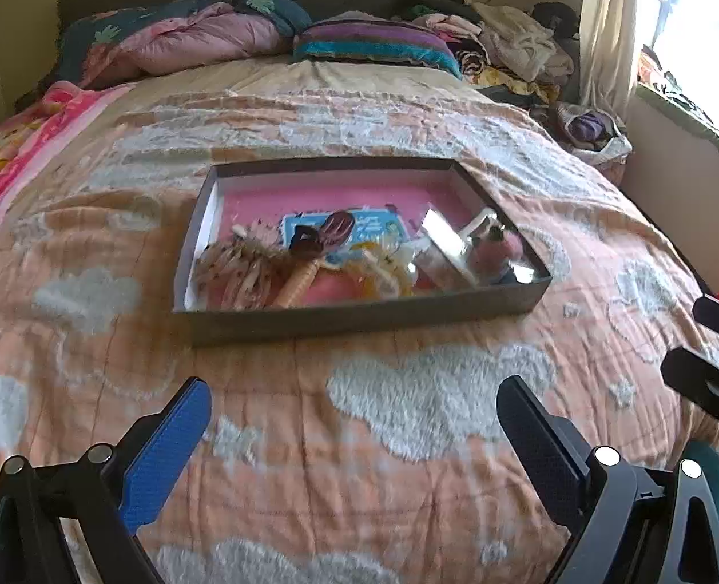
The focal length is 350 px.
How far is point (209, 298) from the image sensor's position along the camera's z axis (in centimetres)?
26.6

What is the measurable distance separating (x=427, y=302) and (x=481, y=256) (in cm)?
7.9

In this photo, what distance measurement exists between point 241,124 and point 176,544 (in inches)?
23.45

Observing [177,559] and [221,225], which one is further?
[221,225]

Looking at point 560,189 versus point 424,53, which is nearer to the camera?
point 560,189

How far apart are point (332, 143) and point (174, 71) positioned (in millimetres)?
974

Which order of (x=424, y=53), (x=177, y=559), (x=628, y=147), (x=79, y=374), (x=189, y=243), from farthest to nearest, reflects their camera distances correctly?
(x=628, y=147) → (x=424, y=53) → (x=189, y=243) → (x=79, y=374) → (x=177, y=559)

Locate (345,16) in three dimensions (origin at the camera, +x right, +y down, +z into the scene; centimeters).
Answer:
(-4.9, -111.3, 110.8)

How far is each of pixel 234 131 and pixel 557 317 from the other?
1.765 feet

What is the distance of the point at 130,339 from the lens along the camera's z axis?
23.3cm

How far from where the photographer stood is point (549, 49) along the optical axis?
1.33m

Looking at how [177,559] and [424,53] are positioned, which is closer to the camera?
[177,559]

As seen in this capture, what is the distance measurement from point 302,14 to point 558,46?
139.2 centimetres

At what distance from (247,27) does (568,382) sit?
1.40 meters

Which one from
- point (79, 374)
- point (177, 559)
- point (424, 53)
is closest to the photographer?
point (177, 559)

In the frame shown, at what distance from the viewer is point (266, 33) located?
1.02 m

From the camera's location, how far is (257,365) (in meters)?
0.24

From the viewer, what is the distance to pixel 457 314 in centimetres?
27.2

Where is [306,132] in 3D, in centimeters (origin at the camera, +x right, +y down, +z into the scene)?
(-8.6, -26.0, 53.1)

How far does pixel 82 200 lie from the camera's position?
0.34m

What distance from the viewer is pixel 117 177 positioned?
1.332 ft

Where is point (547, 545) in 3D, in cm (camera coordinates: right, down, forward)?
(13.7, 18.4, 17.8)

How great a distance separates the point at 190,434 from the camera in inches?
3.61
